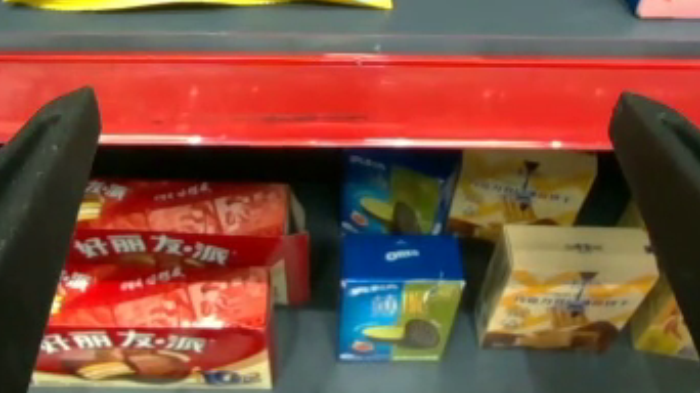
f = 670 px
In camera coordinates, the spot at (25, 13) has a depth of 28.0cm.
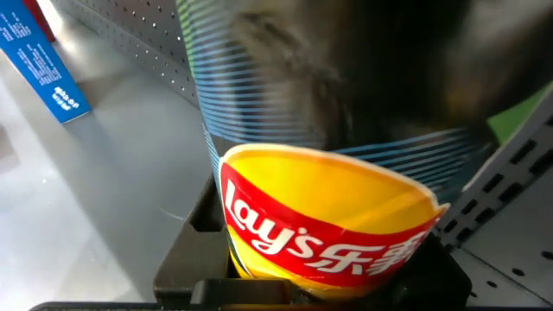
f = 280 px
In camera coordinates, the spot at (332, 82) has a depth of 4.2cm.
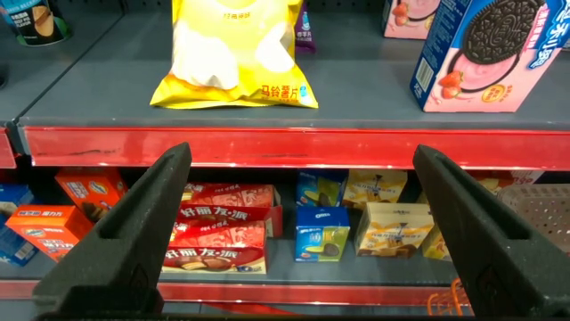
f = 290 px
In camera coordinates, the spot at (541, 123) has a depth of 28.0cm.
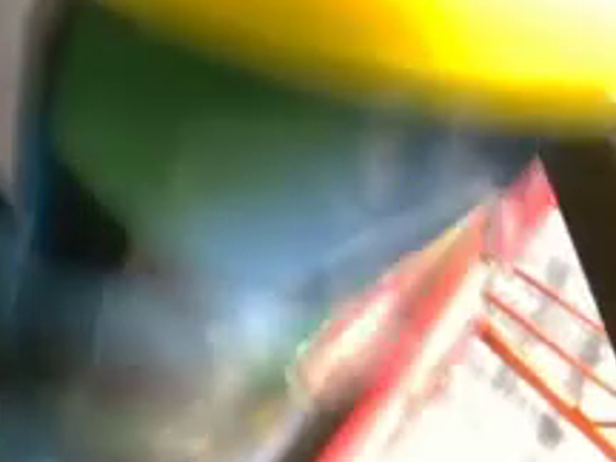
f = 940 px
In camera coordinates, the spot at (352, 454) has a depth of 26.1cm.
